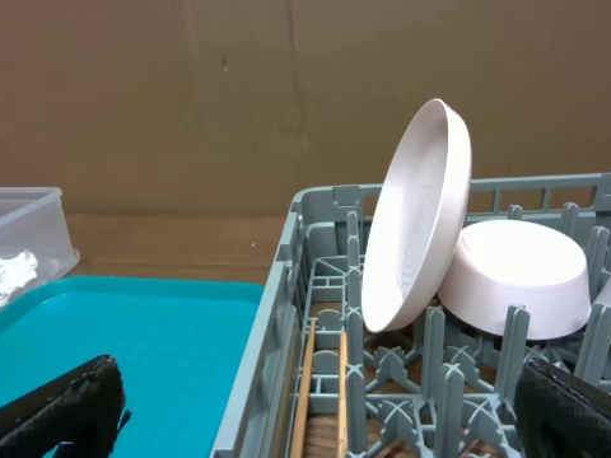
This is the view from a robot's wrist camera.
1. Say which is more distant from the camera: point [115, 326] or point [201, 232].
point [201, 232]
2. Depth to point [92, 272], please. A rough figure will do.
approximately 538 millimeters
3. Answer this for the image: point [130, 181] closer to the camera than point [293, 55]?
no
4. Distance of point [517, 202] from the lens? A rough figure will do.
approximately 455 millimeters
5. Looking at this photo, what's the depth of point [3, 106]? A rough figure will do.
approximately 679 millimeters
